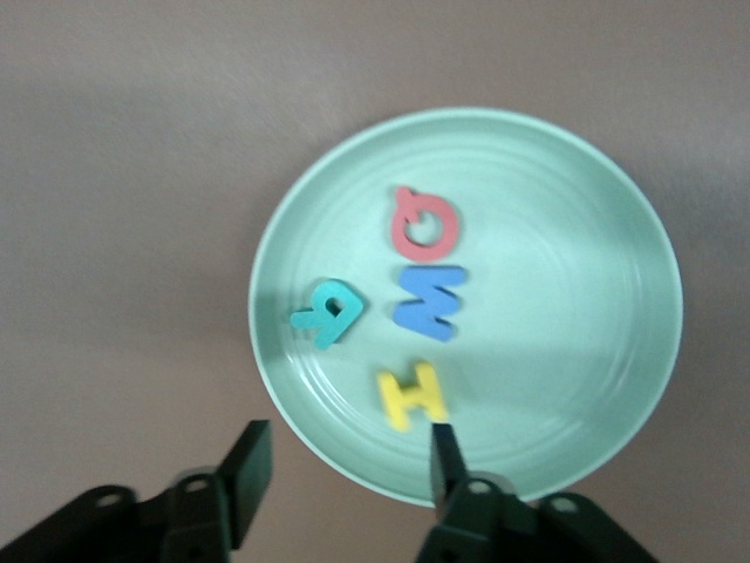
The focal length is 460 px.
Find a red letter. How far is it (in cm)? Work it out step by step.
Pixel: (413, 202)
Edges: (420, 260), (429, 195)
Apparent size = sqrt((429 - 420)**2 + (260 - 195)**2) = 66 px
Real size ~ 3.2 cm
Depth = focal length * real size / apparent size = 460 * 3.2 / 66 = 22.3 cm
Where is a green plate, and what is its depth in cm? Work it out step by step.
Pixel: (556, 364)
Edges: (250, 317), (680, 292)
Apparent size = sqrt((680 - 250)**2 + (317 - 292)**2) = 431 px
Real size ~ 19.7 cm
Depth = focal length * real size / apparent size = 460 * 19.7 / 431 = 21.0 cm
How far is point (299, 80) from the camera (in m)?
0.22
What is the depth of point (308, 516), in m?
0.29
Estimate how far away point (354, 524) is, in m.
0.29
